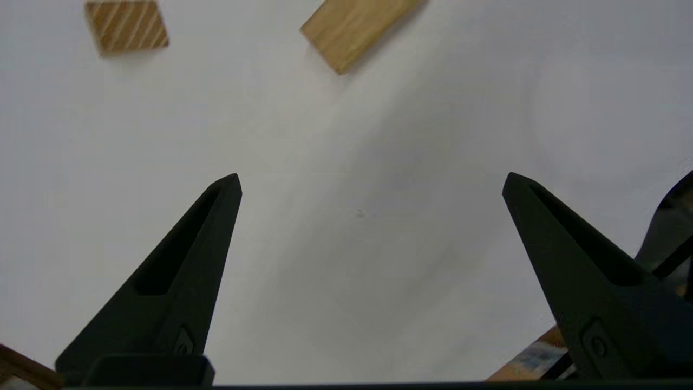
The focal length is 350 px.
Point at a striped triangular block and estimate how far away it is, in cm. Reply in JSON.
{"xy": [126, 26], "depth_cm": 20.5}
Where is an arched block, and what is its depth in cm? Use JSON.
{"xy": [360, 27], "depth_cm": 16.4}
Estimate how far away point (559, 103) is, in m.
0.192
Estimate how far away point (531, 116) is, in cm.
19.7
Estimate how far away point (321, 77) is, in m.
0.204
